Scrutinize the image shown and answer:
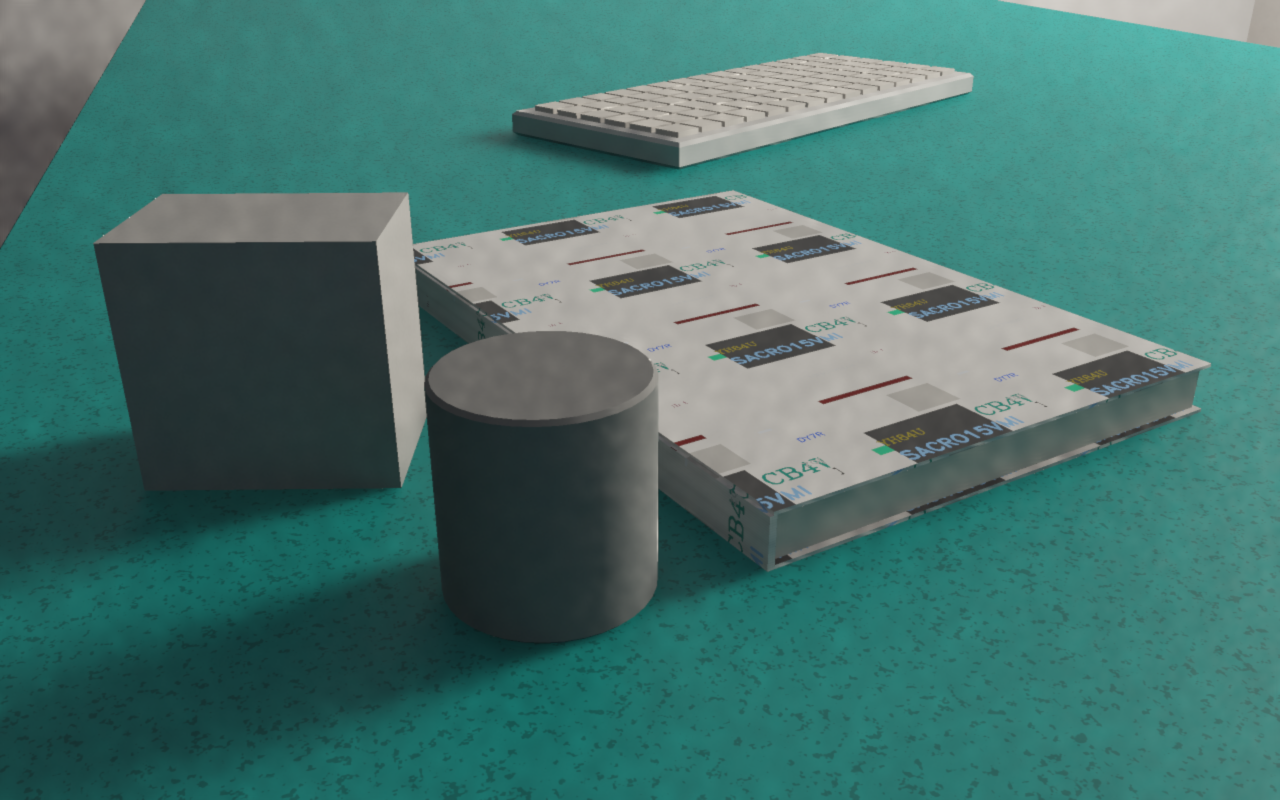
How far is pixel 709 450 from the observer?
27.6 centimetres

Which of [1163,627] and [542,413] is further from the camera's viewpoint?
[1163,627]

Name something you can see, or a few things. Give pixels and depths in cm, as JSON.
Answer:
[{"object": "block", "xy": [268, 339], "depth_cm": 27.3}, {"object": "keyboard", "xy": [738, 108], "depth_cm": 65.9}]

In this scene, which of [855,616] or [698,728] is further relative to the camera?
[855,616]

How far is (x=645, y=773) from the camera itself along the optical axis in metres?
0.20

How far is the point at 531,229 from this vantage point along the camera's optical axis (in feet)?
1.46

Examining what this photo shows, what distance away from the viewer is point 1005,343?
33.7 cm

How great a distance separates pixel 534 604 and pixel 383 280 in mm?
90

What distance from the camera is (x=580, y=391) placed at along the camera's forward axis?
0.730 feet

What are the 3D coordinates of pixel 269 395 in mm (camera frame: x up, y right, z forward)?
(1, -89, 279)

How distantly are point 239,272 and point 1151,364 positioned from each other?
243mm

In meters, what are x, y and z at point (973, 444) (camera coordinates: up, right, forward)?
(-0.011, 0.080, 0.279)

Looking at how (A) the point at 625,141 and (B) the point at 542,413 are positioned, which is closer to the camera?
(B) the point at 542,413

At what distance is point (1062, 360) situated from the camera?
1.069 ft

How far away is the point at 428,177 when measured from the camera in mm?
583

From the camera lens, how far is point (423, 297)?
406 mm

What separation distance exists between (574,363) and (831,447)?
7.5 centimetres

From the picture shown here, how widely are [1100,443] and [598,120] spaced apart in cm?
39.4
